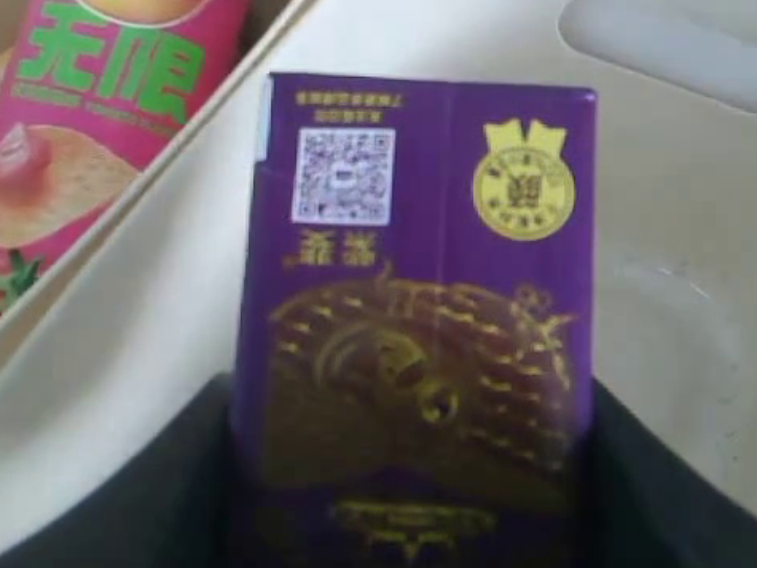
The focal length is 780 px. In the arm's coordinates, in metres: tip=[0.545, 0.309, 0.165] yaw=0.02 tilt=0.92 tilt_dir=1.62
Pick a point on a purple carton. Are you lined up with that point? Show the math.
Purple carton: at (415, 388)
Going straight down, the gripper lands at: (403, 427)
Offset right in the image ≈ 0.002 m
Offset up in the image ≈ -0.005 m (as if seen from straight overhead; perspective puts the point's pixel above the landing spot)
Image right, in the arm's axes = (cos(yaw), sin(yaw)) = (cos(0.02), sin(0.02)) = (1.000, 0.020)
Image up, in the arm's axes = (-sin(yaw), cos(yaw)) = (-0.020, 1.000)
Move = offset right * image right + offset up * image up = 0.002 * (1.000, 0.020) + (-0.005) * (-0.020, 1.000) = (0.002, -0.005) m
Goal = tip + move = (0.545, 0.309) + (0.002, -0.005) = (0.547, 0.304) m
Length of the move = sqrt(0.002^2 + (-0.005)^2) = 0.005 m
Lined up (within 0.02 m)? 0.005 < 0.02, so yes
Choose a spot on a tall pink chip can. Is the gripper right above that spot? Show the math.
Tall pink chip can: at (128, 40)
Going straight down, the gripper lands at: (403, 427)
Offset right in the image ≈ -0.083 m
Offset up in the image ≈ 0.132 m
Image right, in the arm's axes = (cos(yaw), sin(yaw)) = (cos(0.02), sin(0.02)) = (1.000, 0.020)
Image up, in the arm's axes = (-sin(yaw), cos(yaw)) = (-0.020, 1.000)
Move = offset right * image right + offset up * image up = -0.083 * (1.000, 0.020) + 0.132 * (-0.020, 1.000) = (-0.086, 0.130) m
Goal = tip + move = (0.545, 0.309) + (-0.086, 0.130) = (0.459, 0.439) m
Length of the move = sqrt((-0.086)^2 + 0.130^2) = 0.156 m
Lined up (within 0.02 m)? 0.156 >= 0.02, so no
